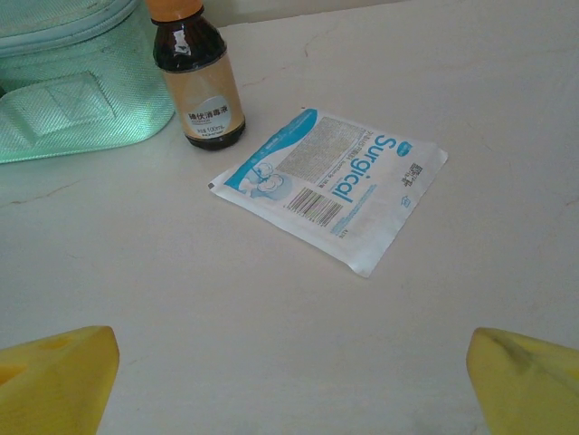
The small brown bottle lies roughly 17.0 cm from the fingertips.
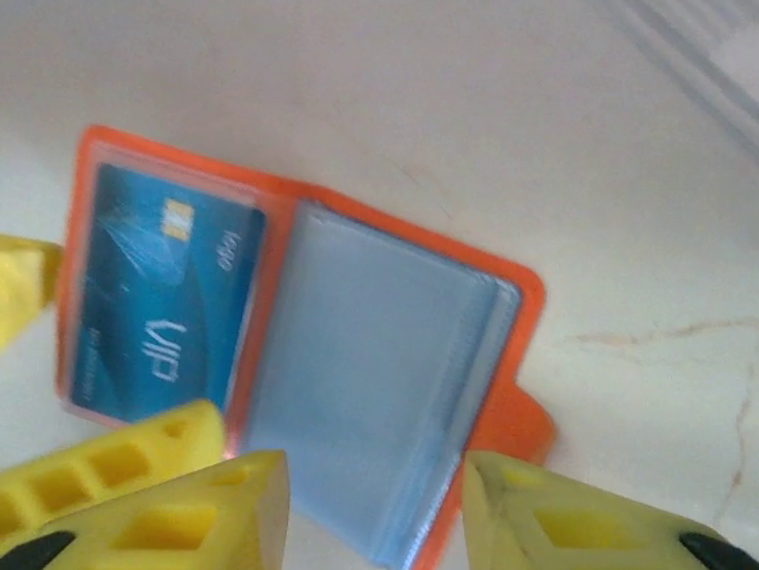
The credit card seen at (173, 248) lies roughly 10.1 cm from the fingertips.
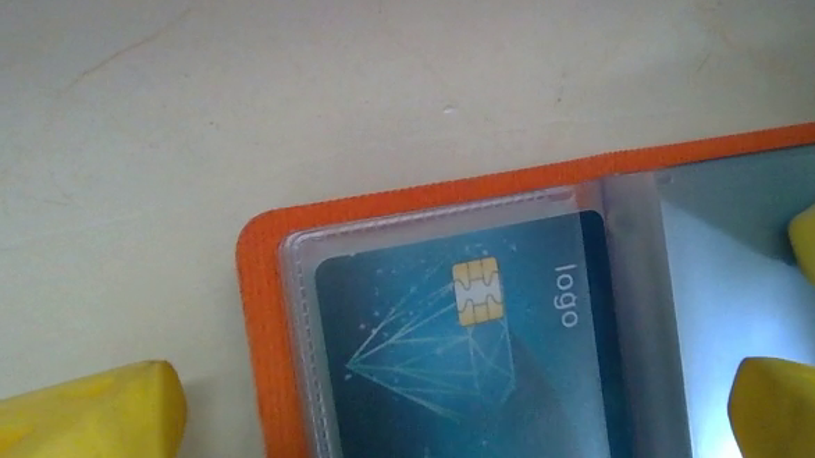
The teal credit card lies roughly 1.1 cm from the fingertips.
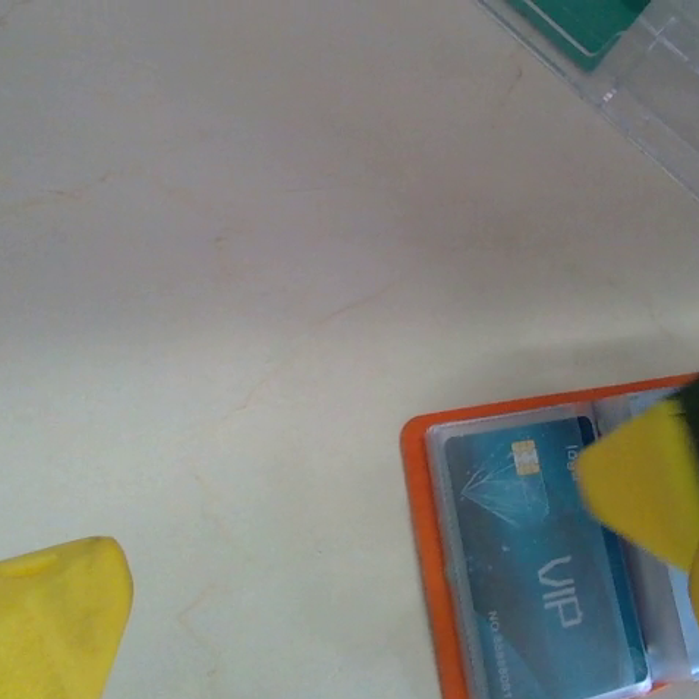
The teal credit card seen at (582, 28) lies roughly 23.6 cm from the fingertips.
